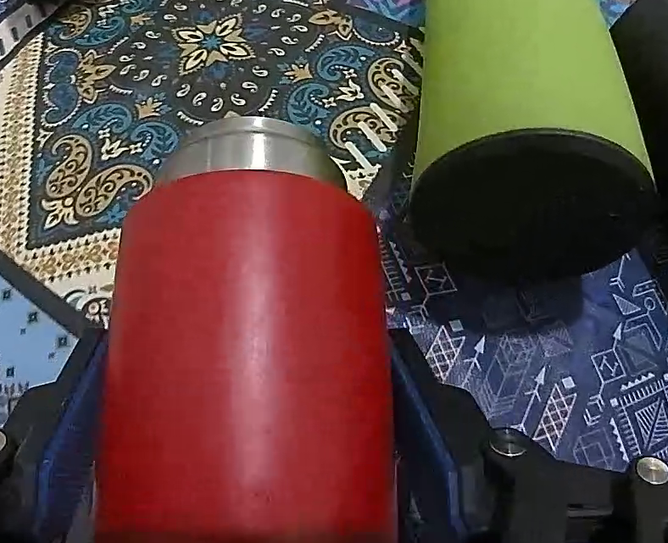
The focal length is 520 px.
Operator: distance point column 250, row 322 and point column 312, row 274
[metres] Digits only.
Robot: 0.014
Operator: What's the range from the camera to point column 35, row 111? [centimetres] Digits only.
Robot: 17.8
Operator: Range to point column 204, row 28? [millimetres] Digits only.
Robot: 198
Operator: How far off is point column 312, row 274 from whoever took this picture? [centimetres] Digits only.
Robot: 9.1
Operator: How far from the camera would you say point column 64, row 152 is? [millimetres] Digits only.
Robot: 170
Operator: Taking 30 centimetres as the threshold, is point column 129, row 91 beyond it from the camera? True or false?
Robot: false
